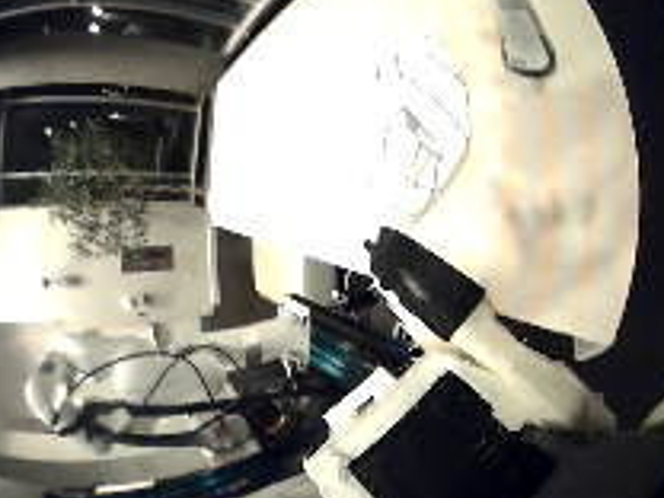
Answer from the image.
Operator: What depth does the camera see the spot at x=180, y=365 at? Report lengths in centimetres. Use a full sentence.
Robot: In camera coordinates, the spot at x=180, y=365 has a depth of 34.6 cm.
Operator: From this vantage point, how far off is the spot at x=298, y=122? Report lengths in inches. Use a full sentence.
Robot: The z-distance from the camera to the spot at x=298, y=122 is 26.4 in.
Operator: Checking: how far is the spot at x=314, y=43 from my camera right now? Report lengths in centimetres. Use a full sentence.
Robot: In camera coordinates, the spot at x=314, y=43 has a depth of 58.8 cm.
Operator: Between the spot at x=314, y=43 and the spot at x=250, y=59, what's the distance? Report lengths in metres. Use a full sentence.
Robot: The actual distance between the spot at x=314, y=43 and the spot at x=250, y=59 is close to 0.521 m.
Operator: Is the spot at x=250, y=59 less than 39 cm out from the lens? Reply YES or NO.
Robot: NO
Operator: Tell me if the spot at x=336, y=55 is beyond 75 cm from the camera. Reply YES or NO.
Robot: NO
